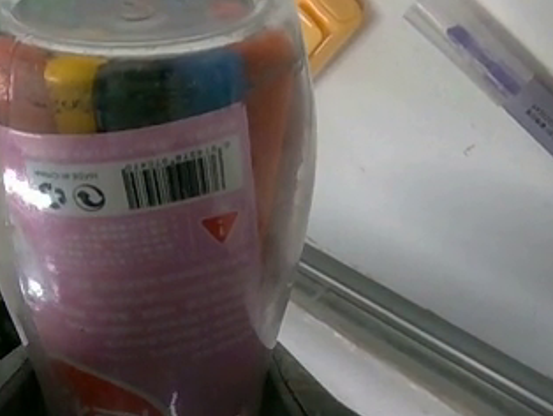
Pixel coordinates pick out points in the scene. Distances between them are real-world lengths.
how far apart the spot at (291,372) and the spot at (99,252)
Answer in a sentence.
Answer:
From the spot at (291,372) to the spot at (99,252) it is 0.046 meters.
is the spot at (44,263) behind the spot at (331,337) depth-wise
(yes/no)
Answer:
no
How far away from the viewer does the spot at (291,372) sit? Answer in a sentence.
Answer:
Along the camera's viewing axis, the spot at (291,372) is 0.118 meters out.
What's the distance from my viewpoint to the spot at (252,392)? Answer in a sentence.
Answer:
The camera is separated from the spot at (252,392) by 0.115 meters.
